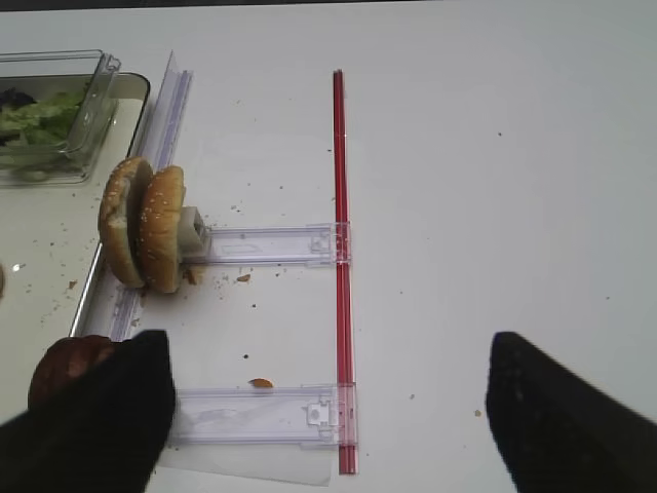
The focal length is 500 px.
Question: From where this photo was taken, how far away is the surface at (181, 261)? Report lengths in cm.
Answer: About 39.5 centimeters.

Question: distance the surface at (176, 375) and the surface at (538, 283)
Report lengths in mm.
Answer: About 273 millimeters.

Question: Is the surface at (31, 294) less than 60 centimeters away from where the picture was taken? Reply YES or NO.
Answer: YES.

